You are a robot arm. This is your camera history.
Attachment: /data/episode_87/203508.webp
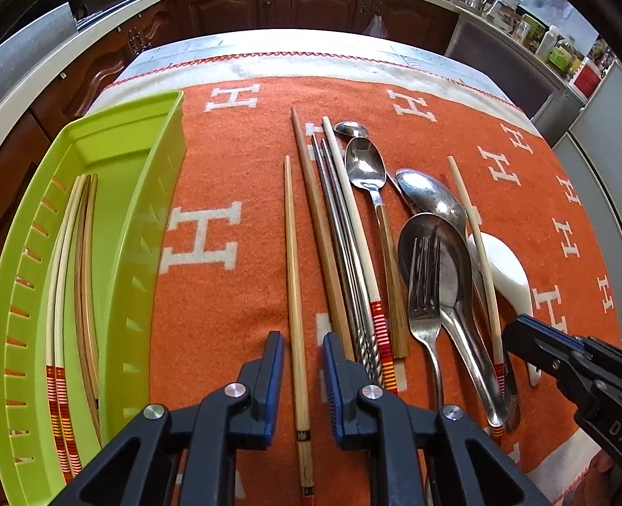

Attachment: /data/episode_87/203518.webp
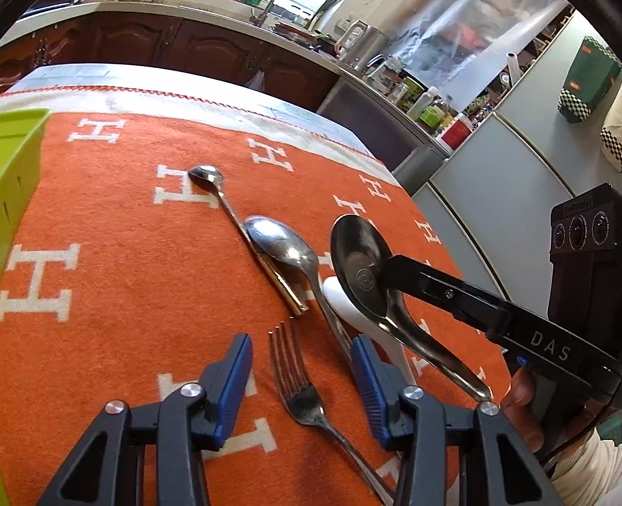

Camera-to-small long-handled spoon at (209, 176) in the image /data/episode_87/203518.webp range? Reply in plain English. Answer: Close to 18 centimeters.
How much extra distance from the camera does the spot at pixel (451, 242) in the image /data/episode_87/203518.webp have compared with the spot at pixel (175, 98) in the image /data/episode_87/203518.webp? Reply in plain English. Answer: by 44 centimeters
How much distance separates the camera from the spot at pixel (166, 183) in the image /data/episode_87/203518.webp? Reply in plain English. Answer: Around 16 centimeters.
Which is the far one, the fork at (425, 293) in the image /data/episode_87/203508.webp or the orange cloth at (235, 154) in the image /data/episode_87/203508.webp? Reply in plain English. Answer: The more distant is the orange cloth.
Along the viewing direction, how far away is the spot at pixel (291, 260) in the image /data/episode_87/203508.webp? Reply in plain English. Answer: The spot at pixel (291, 260) in the image /data/episode_87/203508.webp sits about 14 centimeters away.
